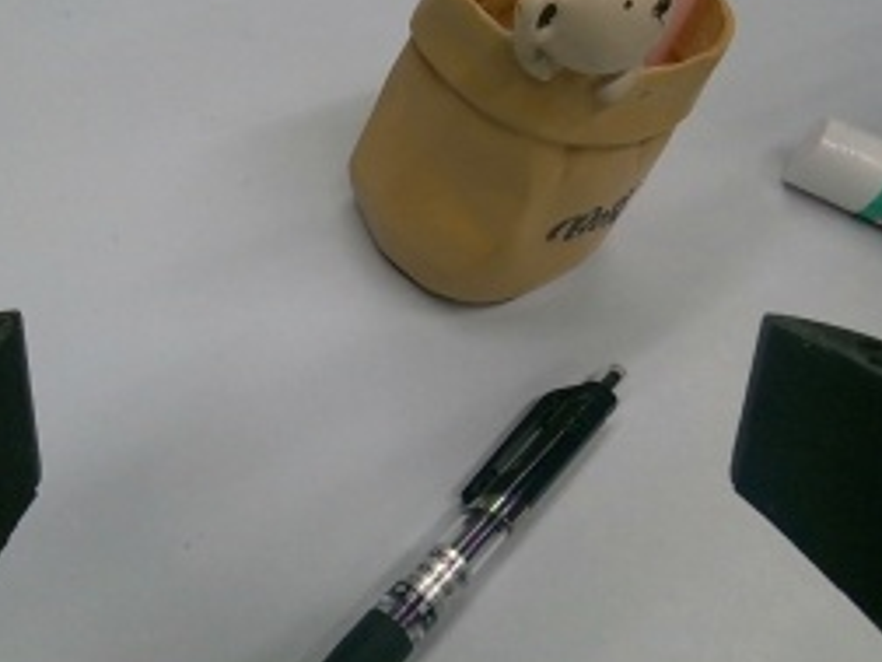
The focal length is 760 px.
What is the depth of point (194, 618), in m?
0.16
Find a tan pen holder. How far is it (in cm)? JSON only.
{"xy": [502, 162], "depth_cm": 17.8}
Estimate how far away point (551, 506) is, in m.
0.18
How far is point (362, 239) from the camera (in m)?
0.23
